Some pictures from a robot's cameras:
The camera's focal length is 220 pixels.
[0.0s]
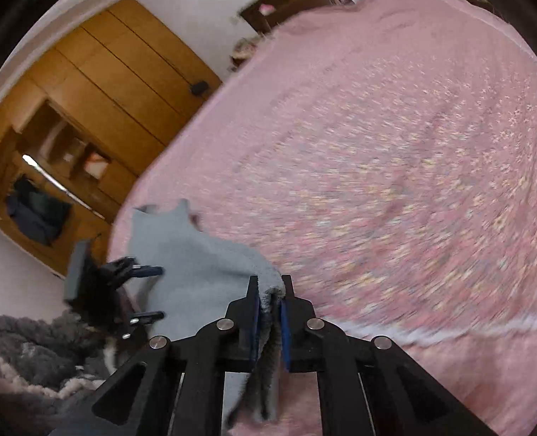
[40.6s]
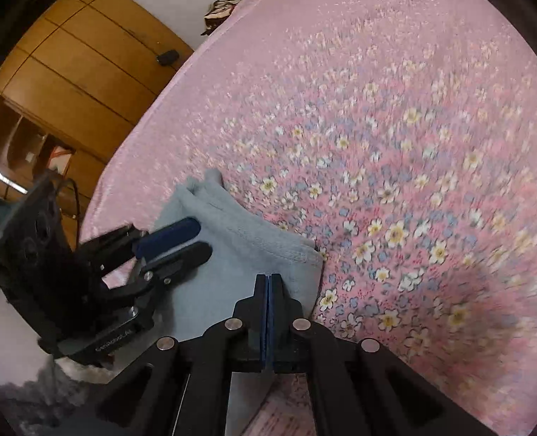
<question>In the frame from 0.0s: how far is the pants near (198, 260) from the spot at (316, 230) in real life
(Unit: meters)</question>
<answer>That's roughly 0.153 m.</answer>
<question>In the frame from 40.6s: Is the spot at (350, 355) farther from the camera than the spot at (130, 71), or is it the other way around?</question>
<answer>My answer is the spot at (130, 71).</answer>
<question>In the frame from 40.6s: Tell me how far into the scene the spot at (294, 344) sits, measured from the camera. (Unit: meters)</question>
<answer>0.069 m, roughly.</answer>
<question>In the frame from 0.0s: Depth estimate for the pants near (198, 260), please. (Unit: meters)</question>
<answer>Looks like 0.260 m.</answer>
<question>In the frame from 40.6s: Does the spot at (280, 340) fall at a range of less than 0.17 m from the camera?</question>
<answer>yep</answer>
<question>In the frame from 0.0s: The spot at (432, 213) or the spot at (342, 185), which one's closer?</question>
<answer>The spot at (432, 213) is closer.</answer>
